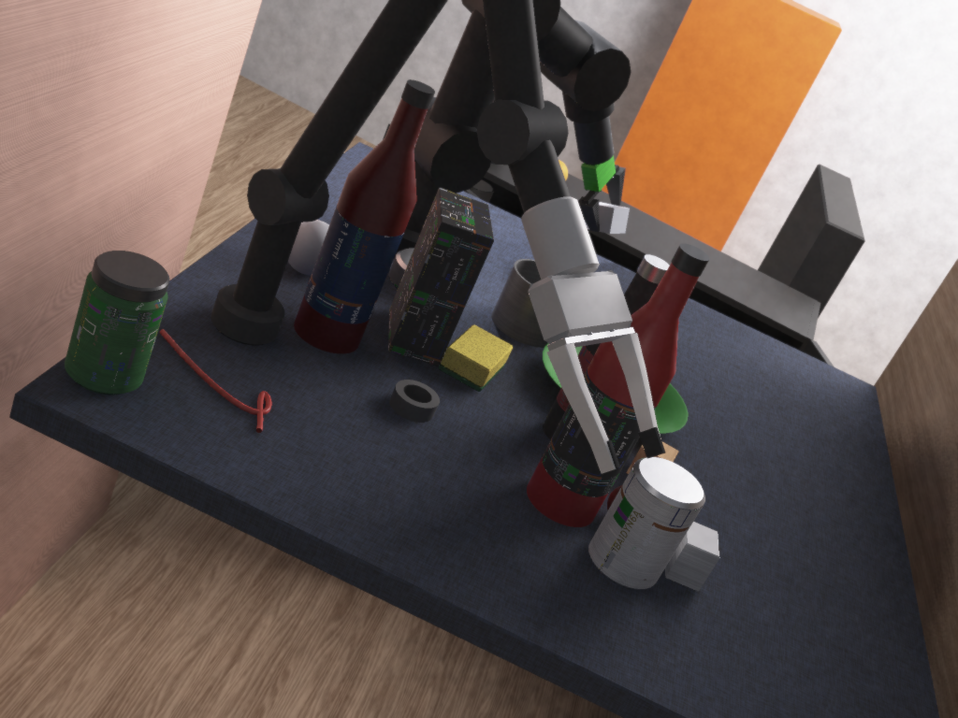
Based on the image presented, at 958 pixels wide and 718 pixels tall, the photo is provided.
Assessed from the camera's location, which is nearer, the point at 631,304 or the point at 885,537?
the point at 631,304

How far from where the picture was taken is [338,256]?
1213 millimetres

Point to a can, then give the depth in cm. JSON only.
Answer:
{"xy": [645, 523], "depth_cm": 107.1}

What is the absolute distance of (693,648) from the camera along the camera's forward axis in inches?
42.16

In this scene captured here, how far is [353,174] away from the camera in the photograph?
3.912 ft

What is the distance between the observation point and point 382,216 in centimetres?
118.6

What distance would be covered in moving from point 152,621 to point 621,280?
104.3cm

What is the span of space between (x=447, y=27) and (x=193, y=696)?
296.9cm

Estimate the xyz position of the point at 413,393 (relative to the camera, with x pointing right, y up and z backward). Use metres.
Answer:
(-0.069, -0.036, -1.243)

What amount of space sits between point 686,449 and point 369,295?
43.4cm

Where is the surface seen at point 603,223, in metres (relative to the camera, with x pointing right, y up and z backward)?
(0.184, 0.199, -1.715)

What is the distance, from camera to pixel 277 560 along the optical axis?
234.5 centimetres

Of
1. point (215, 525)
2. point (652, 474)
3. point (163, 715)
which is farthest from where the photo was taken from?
point (215, 525)

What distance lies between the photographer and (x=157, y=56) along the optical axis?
60.14 inches

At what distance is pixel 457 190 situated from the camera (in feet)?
4.945

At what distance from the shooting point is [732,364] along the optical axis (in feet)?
5.475

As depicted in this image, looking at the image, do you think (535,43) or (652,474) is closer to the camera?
(535,43)

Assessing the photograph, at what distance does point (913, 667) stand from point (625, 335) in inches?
19.45
